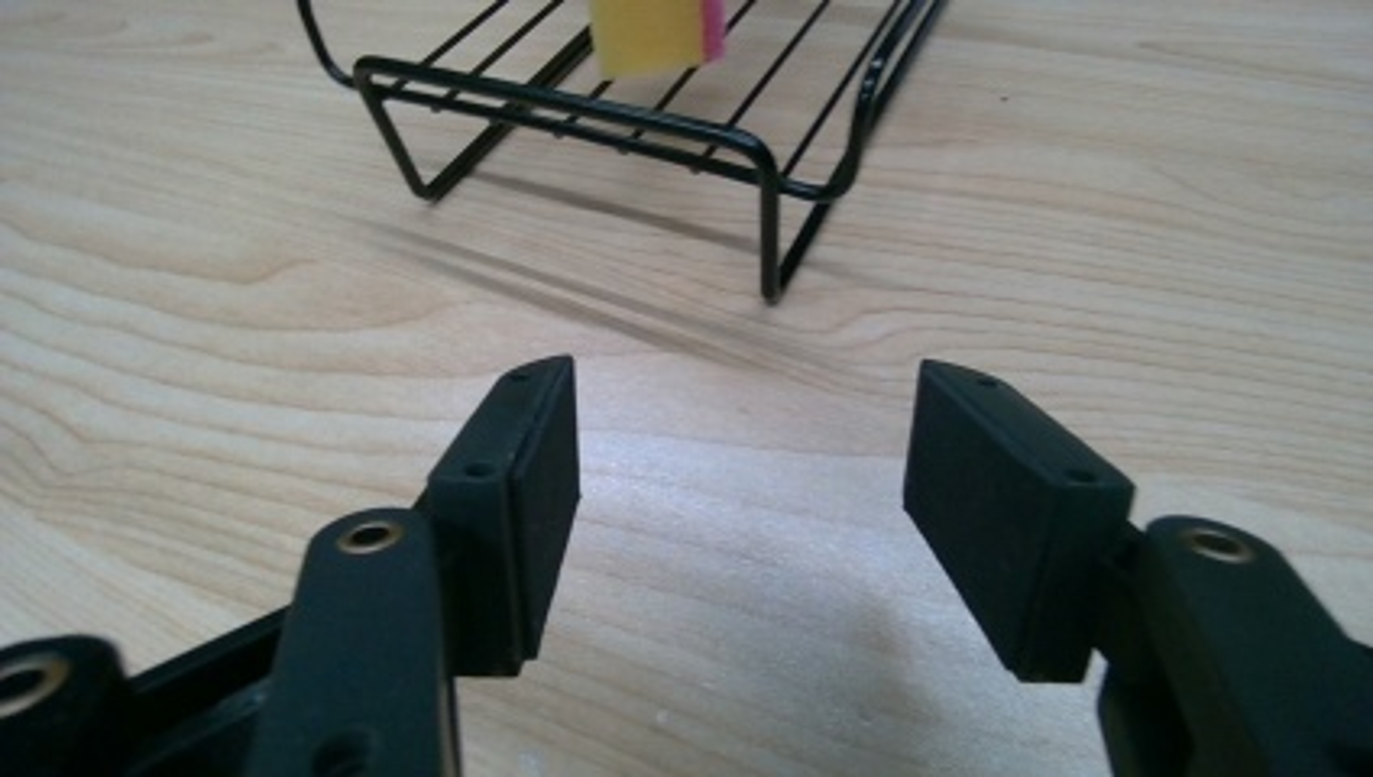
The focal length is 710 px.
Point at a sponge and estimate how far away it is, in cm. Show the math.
Position in the image: (655, 37)
Edges: (594, 38), (720, 38)
Size in pixels = 720 − 594 = 126 px
Actual size ≈ 2.9 cm
Depth = focal length × actual size ÷ size in pixels = 710 × 2.9 ÷ 126 = 16.3 cm
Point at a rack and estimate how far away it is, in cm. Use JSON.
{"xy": [642, 127], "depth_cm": 13.9}
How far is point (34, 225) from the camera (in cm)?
21.8
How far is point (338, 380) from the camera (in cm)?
16.8
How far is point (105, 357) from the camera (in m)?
0.180
